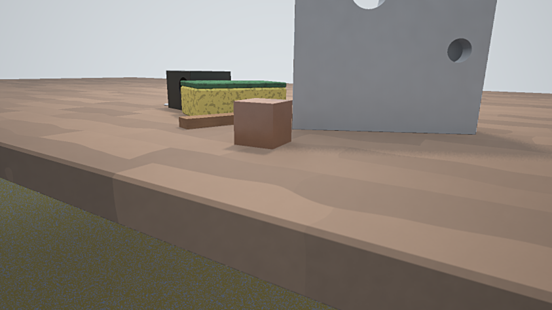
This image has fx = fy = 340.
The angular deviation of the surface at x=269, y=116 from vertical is 0°.
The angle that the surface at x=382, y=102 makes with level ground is 90°.
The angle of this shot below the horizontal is 14°.
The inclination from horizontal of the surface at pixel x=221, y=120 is 90°.
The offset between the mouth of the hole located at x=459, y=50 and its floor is 0.7 inches.
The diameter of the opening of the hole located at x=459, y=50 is 0.8 inches.
